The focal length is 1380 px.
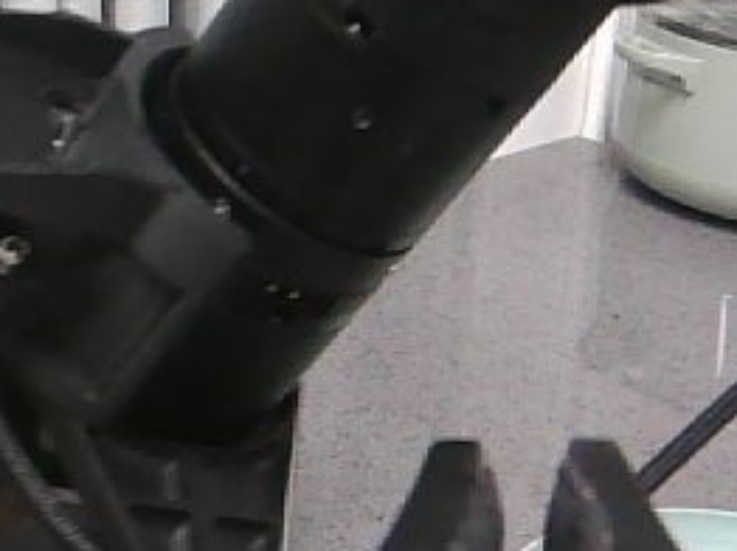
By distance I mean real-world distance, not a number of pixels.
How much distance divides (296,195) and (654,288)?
64.2 cm

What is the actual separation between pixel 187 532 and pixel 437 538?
0.555 feet

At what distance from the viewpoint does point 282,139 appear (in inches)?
9.24

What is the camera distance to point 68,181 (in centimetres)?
23.6

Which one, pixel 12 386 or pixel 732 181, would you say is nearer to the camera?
pixel 12 386

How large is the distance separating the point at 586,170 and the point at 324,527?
20.10 inches

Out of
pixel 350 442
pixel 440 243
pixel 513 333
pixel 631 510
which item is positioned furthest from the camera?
pixel 440 243

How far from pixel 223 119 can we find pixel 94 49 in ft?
0.14

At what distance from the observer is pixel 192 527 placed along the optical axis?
0.850 ft

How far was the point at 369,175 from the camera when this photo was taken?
23.5cm

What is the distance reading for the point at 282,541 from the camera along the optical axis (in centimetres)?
27.4

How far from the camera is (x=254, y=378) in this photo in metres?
0.26

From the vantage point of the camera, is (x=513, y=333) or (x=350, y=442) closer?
(x=350, y=442)

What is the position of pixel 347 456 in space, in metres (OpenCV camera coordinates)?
(-0.009, 0.083, 0.659)

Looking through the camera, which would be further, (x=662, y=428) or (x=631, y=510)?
(x=662, y=428)

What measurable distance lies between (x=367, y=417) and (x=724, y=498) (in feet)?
0.58

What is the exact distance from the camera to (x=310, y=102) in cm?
23.0

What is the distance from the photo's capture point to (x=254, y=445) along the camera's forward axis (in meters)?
0.28

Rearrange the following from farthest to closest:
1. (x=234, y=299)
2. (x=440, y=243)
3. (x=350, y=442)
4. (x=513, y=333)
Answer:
(x=440, y=243), (x=513, y=333), (x=350, y=442), (x=234, y=299)

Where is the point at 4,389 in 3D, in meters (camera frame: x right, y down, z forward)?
(-0.065, 0.020, 0.266)

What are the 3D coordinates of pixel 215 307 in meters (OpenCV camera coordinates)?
(-0.026, 0.005, 0.247)

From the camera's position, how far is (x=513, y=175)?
102.2cm

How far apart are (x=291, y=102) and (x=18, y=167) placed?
4.5 centimetres
